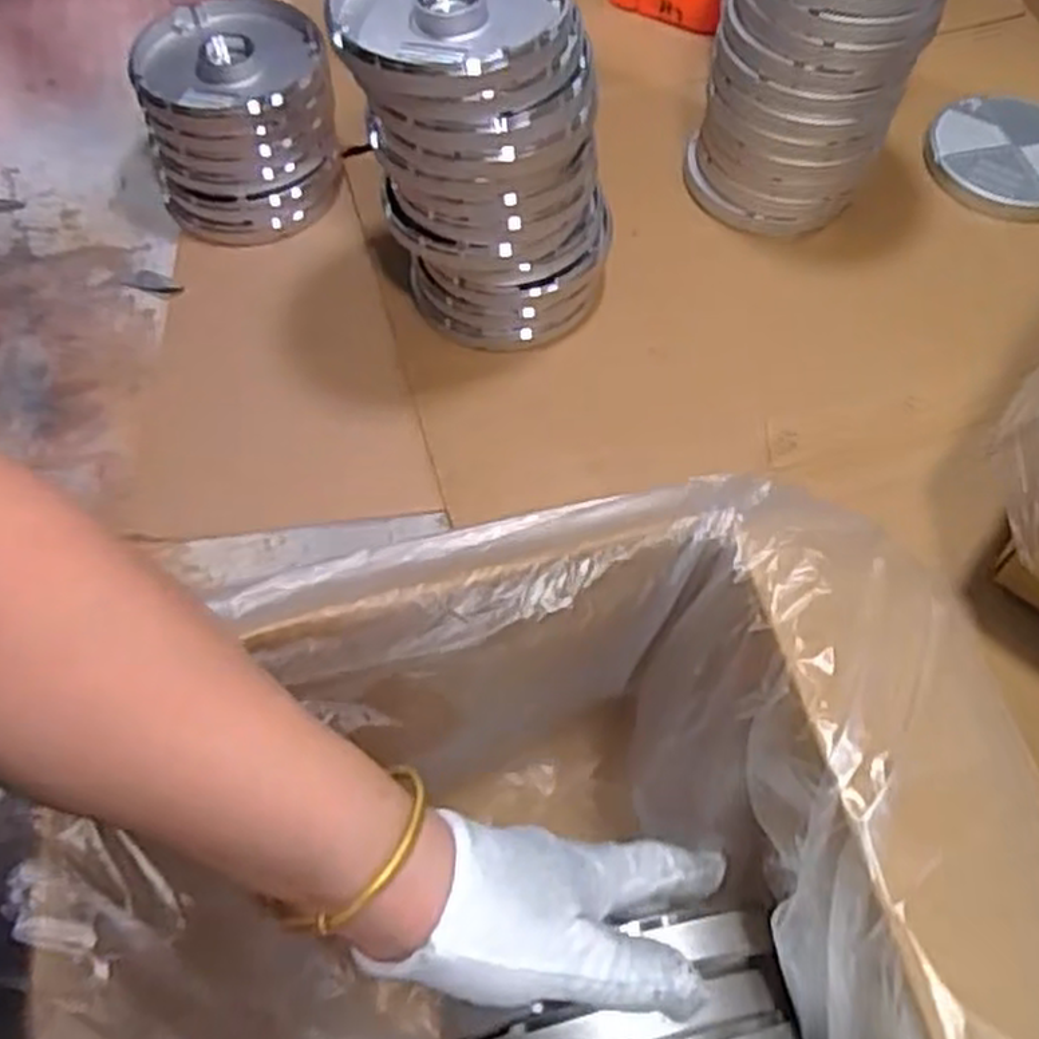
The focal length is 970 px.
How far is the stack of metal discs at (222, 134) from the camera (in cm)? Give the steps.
Edge pixels: (235, 0), (235, 246)
Real size ≈ 19.8 cm
Size in pixels = 246 - 0 = 246 px
Depth = focal length × real size / size in pixels = 970 × 19.8 / 246 = 78.1 cm
